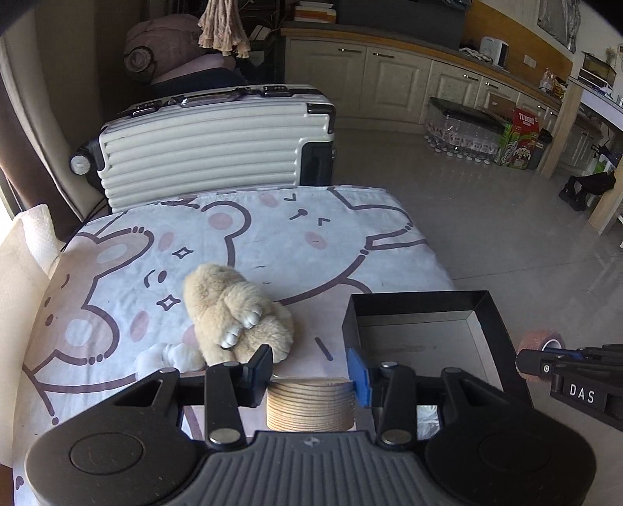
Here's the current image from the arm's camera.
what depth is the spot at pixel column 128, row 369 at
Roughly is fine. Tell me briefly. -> Roughly 31 centimeters from the viewpoint.
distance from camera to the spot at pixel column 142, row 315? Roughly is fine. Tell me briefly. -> Maybe 36 centimeters.
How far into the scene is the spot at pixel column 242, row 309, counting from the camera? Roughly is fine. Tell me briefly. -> The camera is 30 centimeters from the spot at pixel column 242, row 309.
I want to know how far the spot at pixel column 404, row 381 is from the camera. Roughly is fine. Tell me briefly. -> About 9 centimeters.
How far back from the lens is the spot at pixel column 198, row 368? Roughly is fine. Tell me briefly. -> Close to 30 centimeters.
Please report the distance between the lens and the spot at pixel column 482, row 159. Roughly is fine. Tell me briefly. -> It's roughly 122 centimeters from the lens.
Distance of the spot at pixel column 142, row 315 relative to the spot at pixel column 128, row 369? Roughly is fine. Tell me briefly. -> I'd say 8 centimeters.
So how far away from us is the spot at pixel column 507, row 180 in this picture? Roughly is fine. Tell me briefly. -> Estimated at 116 centimeters.
